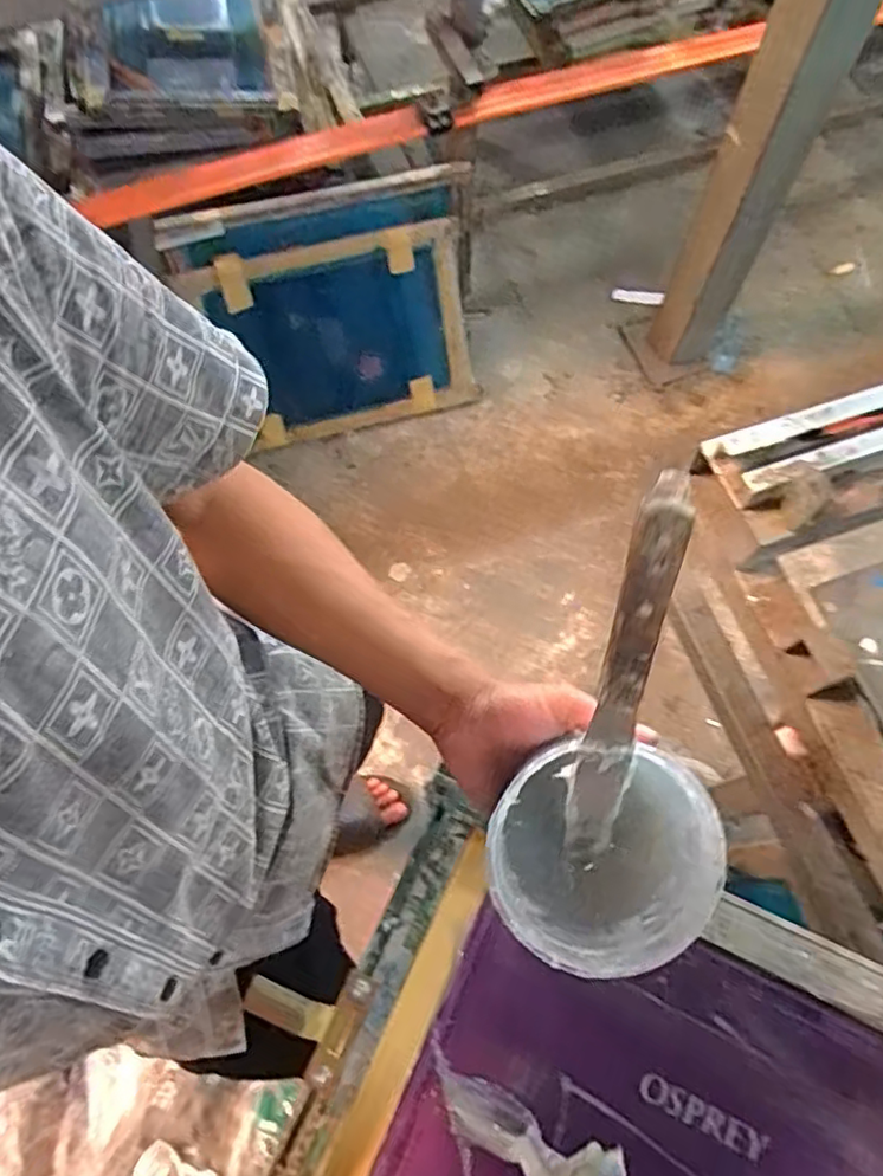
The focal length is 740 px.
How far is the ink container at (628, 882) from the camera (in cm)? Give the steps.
Edge pixels: (577, 738), (577, 977)
Physical size: about 14.7 cm
Size in pixels = 977 - 738 = 239 px
Distance from the camera = focal length * physical size / size in pixels = 740 * 14.7 / 239 = 45.5 cm
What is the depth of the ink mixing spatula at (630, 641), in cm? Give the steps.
Edge pixels: (677, 469), (578, 860)
Physical size: about 21.1 cm
Size in pixels = sqrt((677 - 578)^2 + (860 - 469)^2) = 403 px
Distance from the camera = focal length * physical size / size in pixels = 740 * 21.1 / 403 = 38.7 cm
